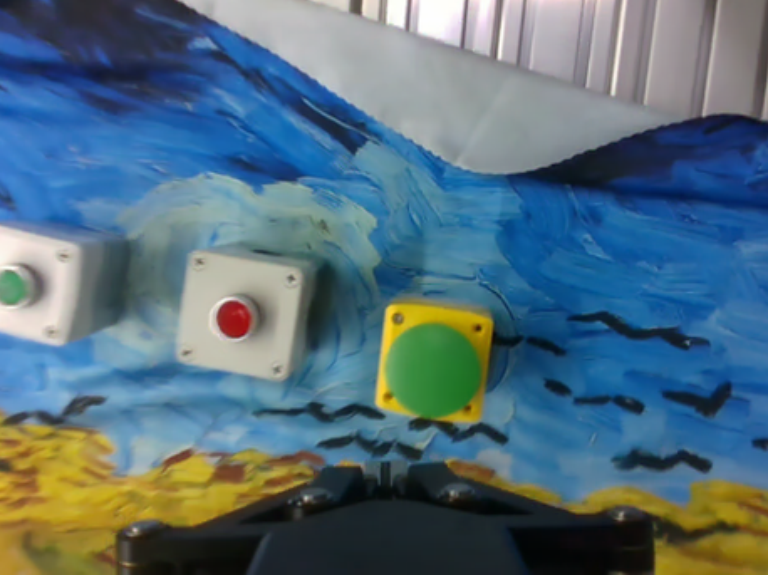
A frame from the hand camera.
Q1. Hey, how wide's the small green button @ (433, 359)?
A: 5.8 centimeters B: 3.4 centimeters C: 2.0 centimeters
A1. A: 5.8 centimeters

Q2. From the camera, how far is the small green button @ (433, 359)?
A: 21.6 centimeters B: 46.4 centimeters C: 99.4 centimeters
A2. B: 46.4 centimeters

